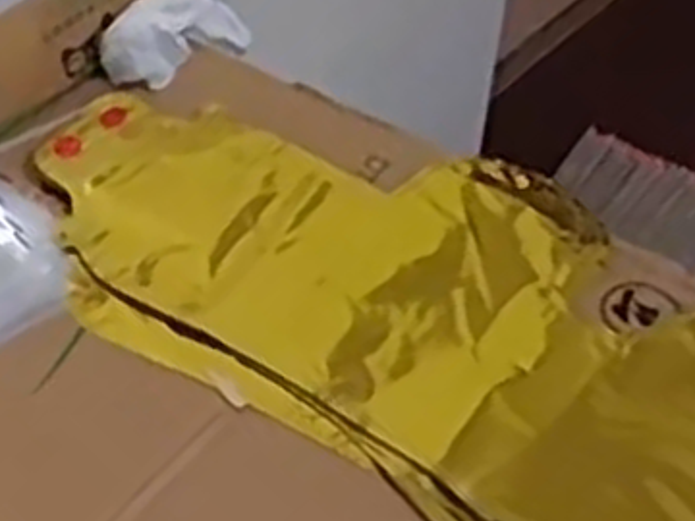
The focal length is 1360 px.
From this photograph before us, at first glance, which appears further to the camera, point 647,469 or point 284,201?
point 284,201

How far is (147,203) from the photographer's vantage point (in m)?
0.704

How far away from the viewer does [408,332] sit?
0.646 m

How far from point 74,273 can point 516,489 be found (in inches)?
9.53

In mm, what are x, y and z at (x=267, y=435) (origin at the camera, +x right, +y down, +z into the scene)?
(-37, 80, 622)

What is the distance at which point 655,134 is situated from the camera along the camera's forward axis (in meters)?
2.460

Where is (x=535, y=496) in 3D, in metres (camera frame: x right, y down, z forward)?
(0.082, 0.103, 0.599)

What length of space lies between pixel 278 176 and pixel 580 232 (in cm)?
16.1

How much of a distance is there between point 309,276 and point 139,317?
0.087m

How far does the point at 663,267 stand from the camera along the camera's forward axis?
2.357 feet

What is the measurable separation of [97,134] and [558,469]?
0.308 metres

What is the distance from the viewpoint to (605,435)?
0.628 m

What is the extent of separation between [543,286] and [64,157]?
0.256 metres

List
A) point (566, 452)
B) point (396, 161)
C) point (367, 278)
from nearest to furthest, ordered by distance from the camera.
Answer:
point (566, 452) < point (367, 278) < point (396, 161)

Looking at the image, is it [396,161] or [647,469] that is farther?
[396,161]

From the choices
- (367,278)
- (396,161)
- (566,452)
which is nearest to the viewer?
(566,452)

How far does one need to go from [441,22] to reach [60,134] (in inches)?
40.98

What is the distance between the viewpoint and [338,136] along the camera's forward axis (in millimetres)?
765

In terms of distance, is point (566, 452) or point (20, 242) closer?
point (566, 452)

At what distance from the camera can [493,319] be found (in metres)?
0.663

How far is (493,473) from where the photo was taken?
604 mm

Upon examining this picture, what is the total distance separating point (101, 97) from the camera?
0.765 meters

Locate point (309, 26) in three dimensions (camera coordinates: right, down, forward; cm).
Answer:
(-4.9, -28.7, 171.9)
